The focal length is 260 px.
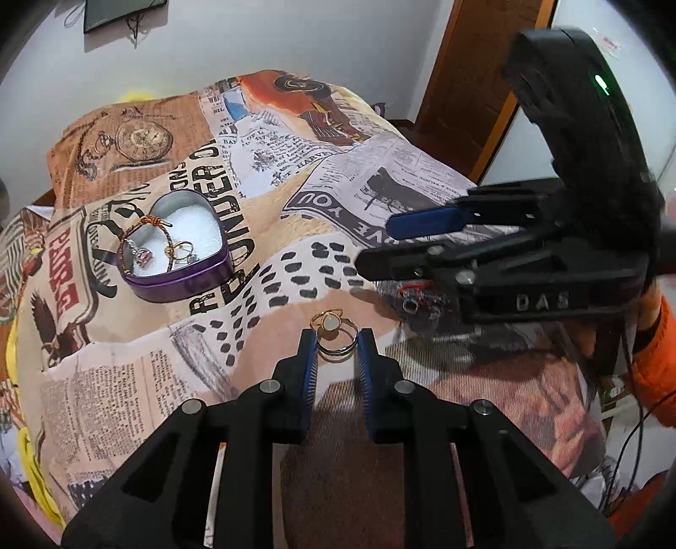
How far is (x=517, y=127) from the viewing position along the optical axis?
83.3cm

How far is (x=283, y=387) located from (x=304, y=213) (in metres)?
0.149

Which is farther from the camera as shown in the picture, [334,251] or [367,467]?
[334,251]

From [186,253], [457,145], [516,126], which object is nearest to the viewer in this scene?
[186,253]

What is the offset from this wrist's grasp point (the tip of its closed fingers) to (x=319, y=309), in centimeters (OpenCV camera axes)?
(-1.1, -1.3, 1.9)

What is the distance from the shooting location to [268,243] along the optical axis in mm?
198

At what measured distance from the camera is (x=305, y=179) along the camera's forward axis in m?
0.241

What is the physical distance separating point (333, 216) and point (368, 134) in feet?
1.015

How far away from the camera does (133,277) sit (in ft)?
0.495

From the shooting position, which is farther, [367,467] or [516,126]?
[516,126]

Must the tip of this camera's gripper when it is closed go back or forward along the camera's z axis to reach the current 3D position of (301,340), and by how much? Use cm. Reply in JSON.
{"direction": "back", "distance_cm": 2.2}

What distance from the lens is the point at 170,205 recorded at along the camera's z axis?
0.198 metres

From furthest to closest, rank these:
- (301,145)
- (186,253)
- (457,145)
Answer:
1. (457,145)
2. (301,145)
3. (186,253)

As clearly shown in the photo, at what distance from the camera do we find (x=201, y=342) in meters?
0.157

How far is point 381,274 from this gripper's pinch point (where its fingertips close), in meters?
0.041

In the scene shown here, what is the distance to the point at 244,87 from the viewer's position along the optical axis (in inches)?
21.46

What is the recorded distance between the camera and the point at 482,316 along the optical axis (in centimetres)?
7.8

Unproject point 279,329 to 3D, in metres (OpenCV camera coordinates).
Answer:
(-0.033, 0.032, 0.139)

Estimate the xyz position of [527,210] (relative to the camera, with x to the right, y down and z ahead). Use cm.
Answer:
(11.2, -3.7, 12.0)

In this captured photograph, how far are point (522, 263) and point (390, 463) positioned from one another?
0.098 m

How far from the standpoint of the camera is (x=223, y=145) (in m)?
0.301

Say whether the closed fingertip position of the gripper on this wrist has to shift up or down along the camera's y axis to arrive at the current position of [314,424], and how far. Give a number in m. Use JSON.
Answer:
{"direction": "down", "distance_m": 0.035}

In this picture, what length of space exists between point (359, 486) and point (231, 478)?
69mm

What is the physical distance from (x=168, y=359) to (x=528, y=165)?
1324mm

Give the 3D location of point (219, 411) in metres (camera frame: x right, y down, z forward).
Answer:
(-0.038, 0.045, 0.068)

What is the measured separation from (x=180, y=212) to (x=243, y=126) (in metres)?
0.229

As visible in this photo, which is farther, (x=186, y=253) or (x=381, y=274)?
(x=186, y=253)
